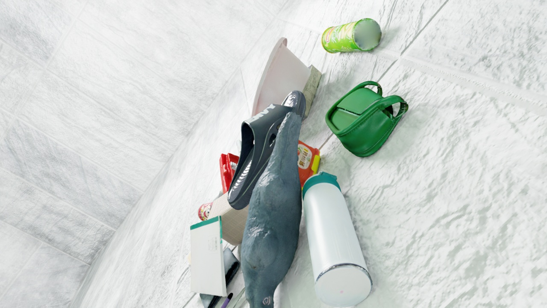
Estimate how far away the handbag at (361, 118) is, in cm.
66.6
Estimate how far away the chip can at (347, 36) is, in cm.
96.4
